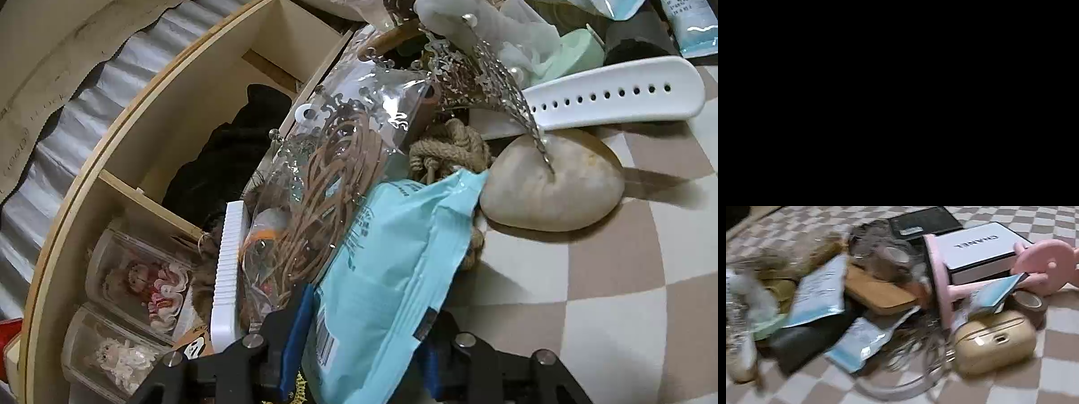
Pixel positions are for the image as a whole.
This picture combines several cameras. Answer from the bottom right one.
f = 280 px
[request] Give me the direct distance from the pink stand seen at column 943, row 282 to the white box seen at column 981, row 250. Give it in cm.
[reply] 9.6 cm
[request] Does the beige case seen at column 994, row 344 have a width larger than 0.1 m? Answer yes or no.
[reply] No
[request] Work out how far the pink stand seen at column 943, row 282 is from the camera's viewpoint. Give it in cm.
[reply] 22.6 cm
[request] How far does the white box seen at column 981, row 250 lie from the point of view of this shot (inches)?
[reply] 11.6 in
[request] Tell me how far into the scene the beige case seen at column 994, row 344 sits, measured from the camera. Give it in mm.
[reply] 215 mm
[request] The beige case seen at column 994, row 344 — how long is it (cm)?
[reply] 7.1 cm
